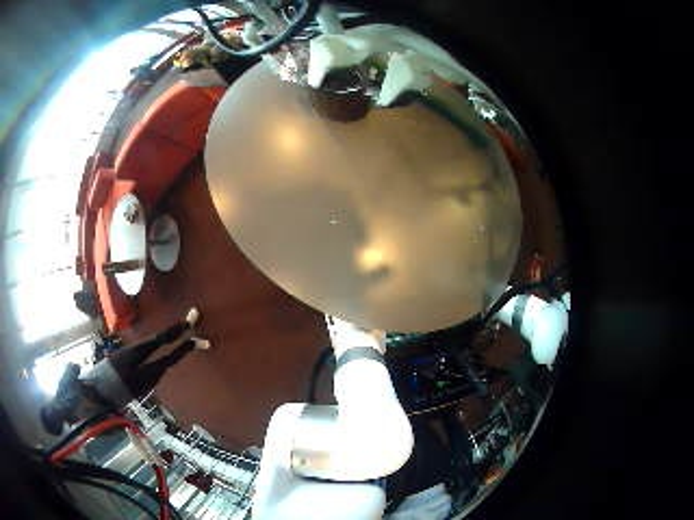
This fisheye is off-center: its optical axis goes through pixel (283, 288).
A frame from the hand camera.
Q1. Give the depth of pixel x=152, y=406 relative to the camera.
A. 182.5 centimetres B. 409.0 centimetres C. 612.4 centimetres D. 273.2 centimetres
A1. D

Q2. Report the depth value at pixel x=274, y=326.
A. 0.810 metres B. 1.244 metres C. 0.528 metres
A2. B

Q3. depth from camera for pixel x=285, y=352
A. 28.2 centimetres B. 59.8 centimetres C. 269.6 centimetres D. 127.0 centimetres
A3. D

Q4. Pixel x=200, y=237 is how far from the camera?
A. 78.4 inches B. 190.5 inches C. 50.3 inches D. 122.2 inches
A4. C

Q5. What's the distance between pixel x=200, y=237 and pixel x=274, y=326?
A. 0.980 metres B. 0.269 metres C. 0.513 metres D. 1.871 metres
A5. A

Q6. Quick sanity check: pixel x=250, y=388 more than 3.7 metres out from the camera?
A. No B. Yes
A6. A

